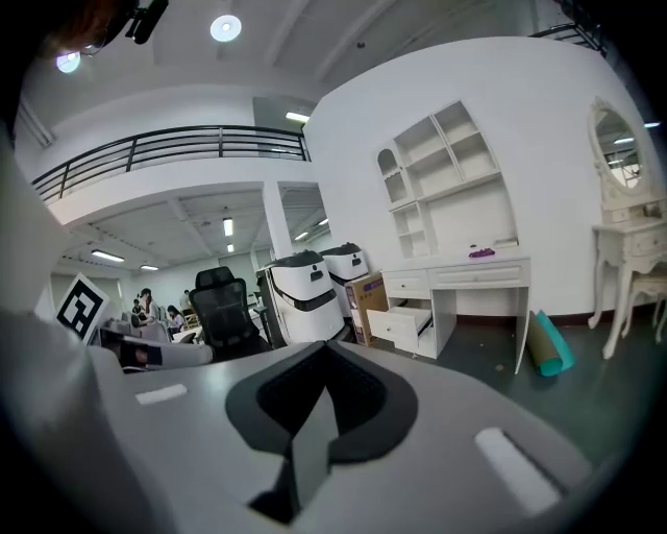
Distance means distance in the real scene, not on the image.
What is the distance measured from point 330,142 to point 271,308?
2.46 m

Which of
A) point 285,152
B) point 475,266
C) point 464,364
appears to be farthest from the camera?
point 285,152

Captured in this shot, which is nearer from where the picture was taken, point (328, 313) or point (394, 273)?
point (394, 273)

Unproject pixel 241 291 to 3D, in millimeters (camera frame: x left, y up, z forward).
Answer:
(813, -240, 1306)

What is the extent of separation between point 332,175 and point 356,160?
52.2cm

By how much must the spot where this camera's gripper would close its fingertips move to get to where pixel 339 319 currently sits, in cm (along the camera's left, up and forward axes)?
(-8.8, -48.1, 138.1)

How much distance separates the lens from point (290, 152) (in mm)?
2492

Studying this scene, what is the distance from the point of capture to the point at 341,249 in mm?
1769

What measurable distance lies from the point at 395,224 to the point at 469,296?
0.99 metres

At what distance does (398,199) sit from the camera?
130.1 cm

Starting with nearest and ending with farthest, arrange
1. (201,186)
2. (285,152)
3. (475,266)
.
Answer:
(475,266) < (201,186) < (285,152)

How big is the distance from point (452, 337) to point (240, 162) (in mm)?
3257

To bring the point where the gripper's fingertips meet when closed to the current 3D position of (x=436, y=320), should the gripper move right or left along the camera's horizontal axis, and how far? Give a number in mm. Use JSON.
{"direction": "right", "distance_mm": 753}

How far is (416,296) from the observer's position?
1.03 meters

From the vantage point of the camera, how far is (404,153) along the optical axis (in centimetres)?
122.2

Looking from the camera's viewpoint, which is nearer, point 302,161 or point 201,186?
point 201,186

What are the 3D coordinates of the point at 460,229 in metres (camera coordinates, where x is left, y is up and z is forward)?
(-1.122, 0.305, 1.126)

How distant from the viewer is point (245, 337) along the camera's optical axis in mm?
1240

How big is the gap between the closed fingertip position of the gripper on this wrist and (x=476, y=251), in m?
1.18

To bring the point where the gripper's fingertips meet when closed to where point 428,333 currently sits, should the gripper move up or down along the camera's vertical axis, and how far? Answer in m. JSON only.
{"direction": "down", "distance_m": 0.452}

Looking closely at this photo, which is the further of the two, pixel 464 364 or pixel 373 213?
pixel 373 213

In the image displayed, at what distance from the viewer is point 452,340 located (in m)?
1.09

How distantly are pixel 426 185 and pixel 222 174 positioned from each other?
2.43 meters

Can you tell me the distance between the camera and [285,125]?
8.253ft

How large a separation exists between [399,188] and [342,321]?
1.38 m

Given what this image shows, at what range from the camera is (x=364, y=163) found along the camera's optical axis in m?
1.72

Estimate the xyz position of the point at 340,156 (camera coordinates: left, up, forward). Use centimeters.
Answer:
(-13.5, 156.1, 200.9)
